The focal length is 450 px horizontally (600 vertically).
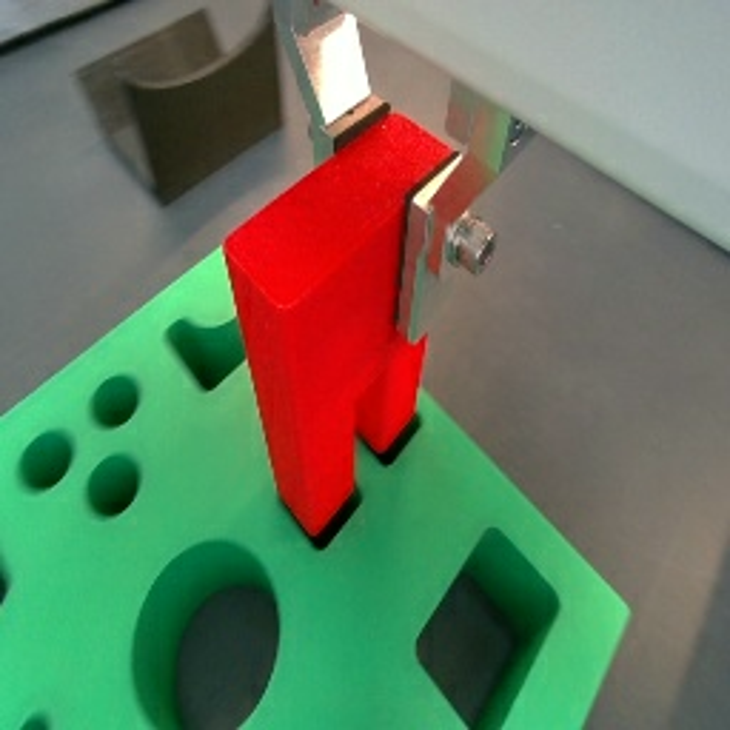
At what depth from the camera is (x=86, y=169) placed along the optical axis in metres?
0.34

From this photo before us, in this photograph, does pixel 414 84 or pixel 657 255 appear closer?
pixel 657 255

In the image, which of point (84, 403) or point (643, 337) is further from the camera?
point (643, 337)

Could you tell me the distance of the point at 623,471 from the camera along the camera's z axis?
0.818 feet

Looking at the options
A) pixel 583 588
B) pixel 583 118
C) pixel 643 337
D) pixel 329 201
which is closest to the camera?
pixel 583 118

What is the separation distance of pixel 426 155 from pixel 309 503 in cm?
9.3

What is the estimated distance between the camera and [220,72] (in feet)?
1.02

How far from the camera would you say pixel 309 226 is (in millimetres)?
111

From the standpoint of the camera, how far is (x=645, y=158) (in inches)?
2.50

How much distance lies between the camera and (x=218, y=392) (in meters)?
0.20

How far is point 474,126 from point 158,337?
0.562 ft

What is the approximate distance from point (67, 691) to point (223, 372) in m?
0.13

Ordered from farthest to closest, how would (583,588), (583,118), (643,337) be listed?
1. (643,337)
2. (583,588)
3. (583,118)

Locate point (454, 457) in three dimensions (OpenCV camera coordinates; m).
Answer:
(0.043, 0.029, 0.195)

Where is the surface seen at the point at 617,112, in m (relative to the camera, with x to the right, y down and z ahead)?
(0.037, -0.028, 0.063)

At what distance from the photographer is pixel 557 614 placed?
0.17 metres

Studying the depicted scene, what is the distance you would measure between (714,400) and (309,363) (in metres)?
0.28

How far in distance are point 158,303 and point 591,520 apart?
241mm

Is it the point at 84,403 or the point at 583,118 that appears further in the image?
the point at 84,403

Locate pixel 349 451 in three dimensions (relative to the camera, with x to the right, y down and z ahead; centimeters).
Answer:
(-0.3, 2.3, 16.0)

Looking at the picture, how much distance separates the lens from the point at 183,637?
0.20 meters

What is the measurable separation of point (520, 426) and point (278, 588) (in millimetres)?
159

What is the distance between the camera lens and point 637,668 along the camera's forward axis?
0.21 m
